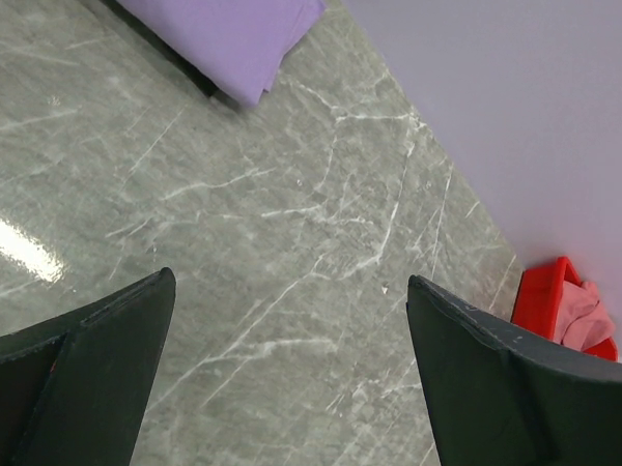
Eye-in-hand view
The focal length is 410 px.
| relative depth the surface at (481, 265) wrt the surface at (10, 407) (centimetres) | 61.6 |
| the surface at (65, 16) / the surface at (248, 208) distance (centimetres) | 21.8 |
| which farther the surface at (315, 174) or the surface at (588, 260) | surface at (588, 260) |
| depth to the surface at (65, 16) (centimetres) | 32.1 |
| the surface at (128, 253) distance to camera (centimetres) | 32.1 |
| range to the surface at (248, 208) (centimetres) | 40.2 |
